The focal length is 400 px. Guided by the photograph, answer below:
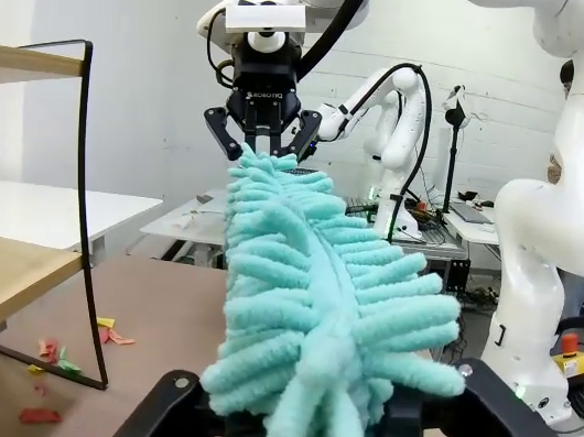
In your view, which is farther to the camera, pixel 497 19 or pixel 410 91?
pixel 497 19

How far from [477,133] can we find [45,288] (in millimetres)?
3463

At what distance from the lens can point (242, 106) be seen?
421 millimetres

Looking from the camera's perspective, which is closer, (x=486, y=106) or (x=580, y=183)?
(x=580, y=183)

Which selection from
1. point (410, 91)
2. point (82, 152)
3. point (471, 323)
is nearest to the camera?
point (82, 152)

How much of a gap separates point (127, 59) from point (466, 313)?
9.515 feet

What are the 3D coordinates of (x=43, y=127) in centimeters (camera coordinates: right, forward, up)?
(-119.0, 162.1, 43.3)

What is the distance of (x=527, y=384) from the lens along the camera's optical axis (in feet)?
1.663

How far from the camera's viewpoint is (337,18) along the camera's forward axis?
0.407m

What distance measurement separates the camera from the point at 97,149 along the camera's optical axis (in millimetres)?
2161

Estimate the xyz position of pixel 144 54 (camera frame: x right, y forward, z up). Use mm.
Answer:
(-1058, 2567, 1173)

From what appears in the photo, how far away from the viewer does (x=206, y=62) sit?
10.300 feet

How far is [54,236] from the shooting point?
0.884m

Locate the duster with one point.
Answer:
(307, 275)

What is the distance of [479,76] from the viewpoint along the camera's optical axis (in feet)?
9.927

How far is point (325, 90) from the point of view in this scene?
3.113m

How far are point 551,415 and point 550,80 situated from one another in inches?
139.38

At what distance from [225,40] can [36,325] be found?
0.462 m
